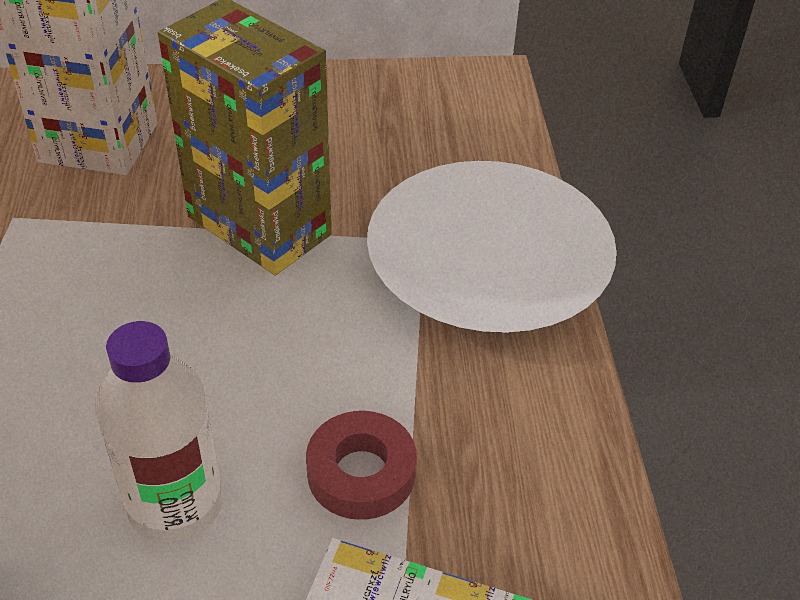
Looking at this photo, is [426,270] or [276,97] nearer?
[276,97]

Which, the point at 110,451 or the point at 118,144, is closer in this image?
the point at 110,451

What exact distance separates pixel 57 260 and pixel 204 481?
0.264 m

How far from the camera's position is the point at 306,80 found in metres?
0.675

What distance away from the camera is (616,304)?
1.693 metres

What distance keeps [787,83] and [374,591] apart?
1863 mm

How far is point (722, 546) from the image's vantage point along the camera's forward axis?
1390mm

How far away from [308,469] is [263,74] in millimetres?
246

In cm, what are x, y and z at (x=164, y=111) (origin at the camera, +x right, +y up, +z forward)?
(-20.2, 16.2, 89.6)

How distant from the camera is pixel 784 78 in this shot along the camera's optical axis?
2147 mm

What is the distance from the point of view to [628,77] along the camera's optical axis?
7.008 feet

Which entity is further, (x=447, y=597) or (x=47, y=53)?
(x=47, y=53)

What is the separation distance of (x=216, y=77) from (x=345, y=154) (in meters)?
0.209

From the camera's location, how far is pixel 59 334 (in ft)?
2.355

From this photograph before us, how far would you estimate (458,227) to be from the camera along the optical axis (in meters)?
0.797

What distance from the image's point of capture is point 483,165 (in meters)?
0.820

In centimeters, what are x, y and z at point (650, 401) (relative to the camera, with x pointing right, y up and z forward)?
(37.4, -15.1, 155.7)
